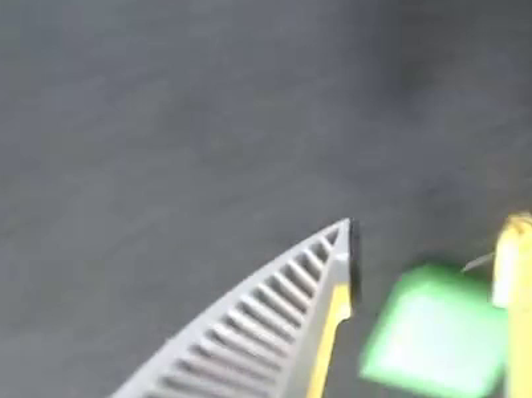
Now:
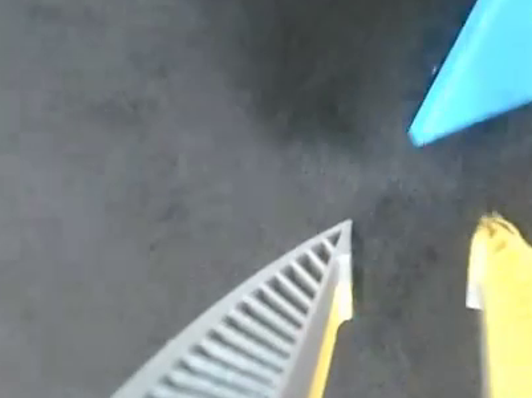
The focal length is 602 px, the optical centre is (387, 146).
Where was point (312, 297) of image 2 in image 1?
on the gripper
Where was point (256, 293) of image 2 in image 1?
on the gripper
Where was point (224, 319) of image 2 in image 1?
on the gripper
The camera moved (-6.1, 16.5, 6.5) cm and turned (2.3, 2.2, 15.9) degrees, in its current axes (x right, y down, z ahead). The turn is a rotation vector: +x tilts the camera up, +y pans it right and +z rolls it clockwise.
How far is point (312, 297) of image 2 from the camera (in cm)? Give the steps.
In image 1: it moves with the camera, so can't triangulate
Depth by eye ≈ 10.6 cm
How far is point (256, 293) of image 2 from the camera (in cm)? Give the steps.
In image 1: it moves with the camera, so can't triangulate
Depth by eye ≈ 10.3 cm
